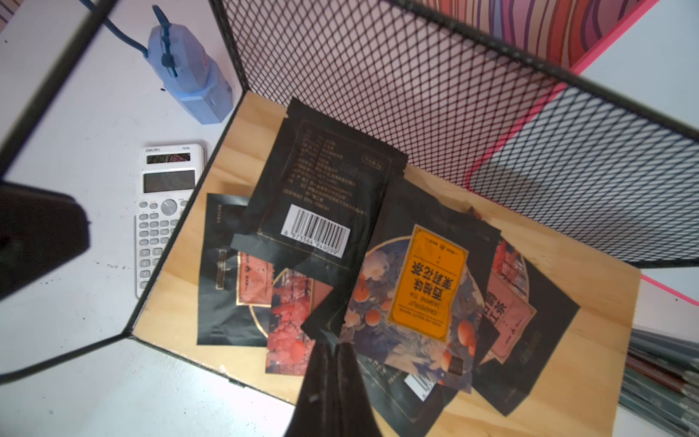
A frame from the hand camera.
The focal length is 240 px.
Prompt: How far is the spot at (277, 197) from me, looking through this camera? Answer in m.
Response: In camera coordinates, the spot at (277, 197) has a depth of 0.141 m.

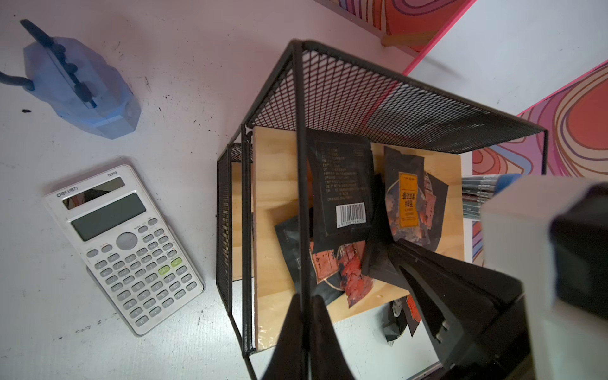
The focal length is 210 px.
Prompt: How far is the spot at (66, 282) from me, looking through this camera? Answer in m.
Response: In camera coordinates, the spot at (66, 282) has a depth of 0.220 m.

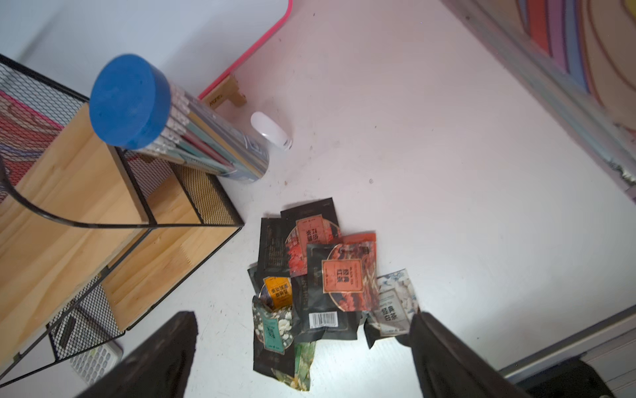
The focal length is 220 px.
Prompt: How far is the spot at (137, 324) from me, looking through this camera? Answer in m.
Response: In camera coordinates, the spot at (137, 324) has a depth of 0.396 m.

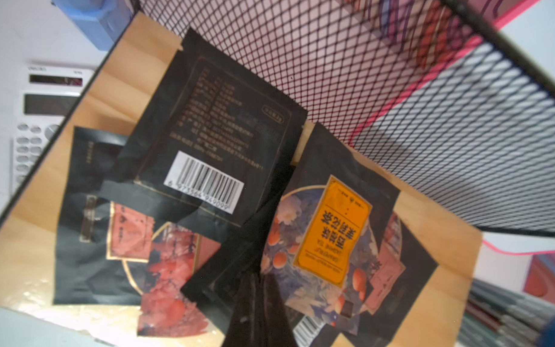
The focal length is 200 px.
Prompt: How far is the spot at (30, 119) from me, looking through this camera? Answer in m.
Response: In camera coordinates, the spot at (30, 119) has a depth of 0.214 m.

